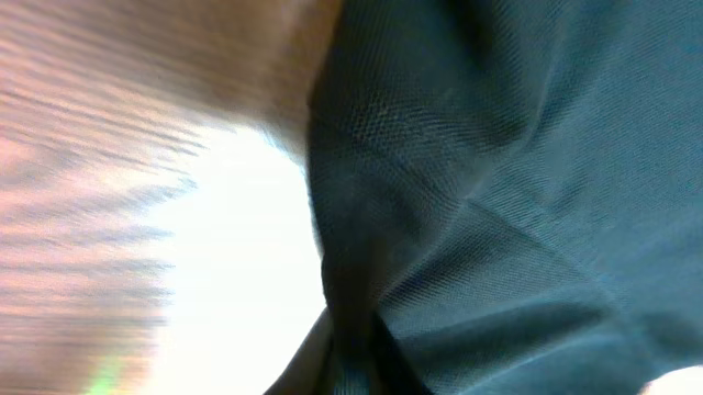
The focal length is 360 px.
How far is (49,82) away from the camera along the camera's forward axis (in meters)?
0.084

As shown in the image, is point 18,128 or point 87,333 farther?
point 87,333

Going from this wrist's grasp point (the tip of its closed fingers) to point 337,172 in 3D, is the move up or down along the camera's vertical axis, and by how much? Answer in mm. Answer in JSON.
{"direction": "up", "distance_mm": 41}

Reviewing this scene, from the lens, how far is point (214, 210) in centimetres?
11.0

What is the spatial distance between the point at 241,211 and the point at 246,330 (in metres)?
0.060

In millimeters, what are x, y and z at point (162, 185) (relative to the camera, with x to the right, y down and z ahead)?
(-55, -4, 103)

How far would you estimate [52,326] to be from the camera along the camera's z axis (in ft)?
0.423

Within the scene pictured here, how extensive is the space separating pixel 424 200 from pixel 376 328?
0.044m

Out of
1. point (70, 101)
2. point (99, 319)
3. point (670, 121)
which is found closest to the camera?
point (70, 101)

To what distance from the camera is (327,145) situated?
10.0 centimetres

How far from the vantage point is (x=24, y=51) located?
0.080m

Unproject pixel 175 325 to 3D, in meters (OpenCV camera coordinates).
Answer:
(-0.068, 0.049, 0.137)

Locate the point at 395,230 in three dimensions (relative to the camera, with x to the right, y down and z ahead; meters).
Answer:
(0.014, 0.010, 0.114)

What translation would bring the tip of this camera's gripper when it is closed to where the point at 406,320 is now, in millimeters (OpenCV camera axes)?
(22, 13, 40)

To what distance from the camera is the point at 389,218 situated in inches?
4.40

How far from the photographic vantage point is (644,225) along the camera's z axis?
0.130 m

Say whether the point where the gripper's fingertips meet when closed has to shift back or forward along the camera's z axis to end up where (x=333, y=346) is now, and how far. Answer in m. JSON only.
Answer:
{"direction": "back", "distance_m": 0.022}

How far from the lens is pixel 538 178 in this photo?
0.373 feet

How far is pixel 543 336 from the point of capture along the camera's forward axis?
163 mm

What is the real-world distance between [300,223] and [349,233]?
17 millimetres

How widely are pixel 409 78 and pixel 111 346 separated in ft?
0.489

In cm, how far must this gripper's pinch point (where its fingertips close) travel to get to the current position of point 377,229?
3.1

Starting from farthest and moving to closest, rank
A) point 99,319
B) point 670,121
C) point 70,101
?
1. point 99,319
2. point 670,121
3. point 70,101

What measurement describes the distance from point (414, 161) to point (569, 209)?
6.3 centimetres

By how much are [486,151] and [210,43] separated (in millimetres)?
78

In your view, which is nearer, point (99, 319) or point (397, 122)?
point (397, 122)

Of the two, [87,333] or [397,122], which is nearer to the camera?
[397,122]
